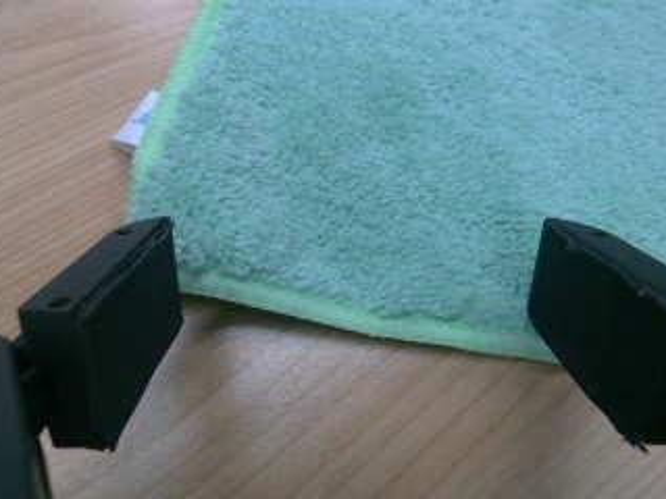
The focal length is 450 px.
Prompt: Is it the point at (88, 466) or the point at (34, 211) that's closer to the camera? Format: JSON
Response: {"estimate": "point at (88, 466)"}

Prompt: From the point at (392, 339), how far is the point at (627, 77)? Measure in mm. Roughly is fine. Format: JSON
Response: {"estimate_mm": 112}

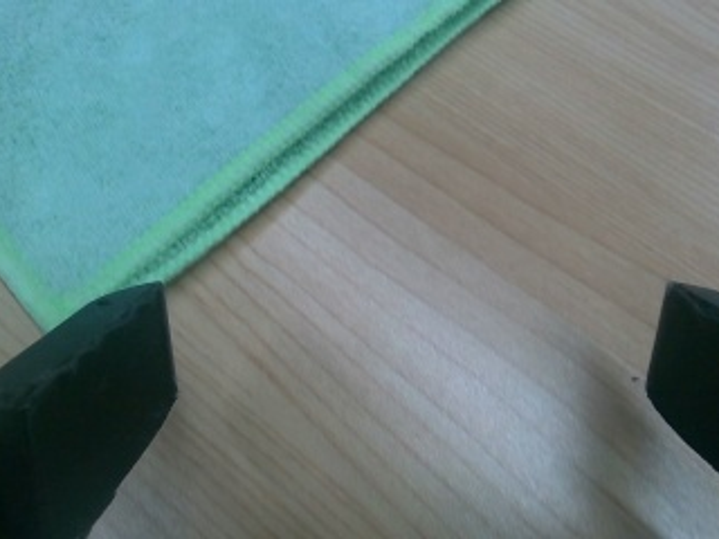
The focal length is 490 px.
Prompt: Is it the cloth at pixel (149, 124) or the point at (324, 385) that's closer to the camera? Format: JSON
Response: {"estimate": "point at (324, 385)"}

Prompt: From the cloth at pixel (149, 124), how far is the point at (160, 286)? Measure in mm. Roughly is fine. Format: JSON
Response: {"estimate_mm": 76}

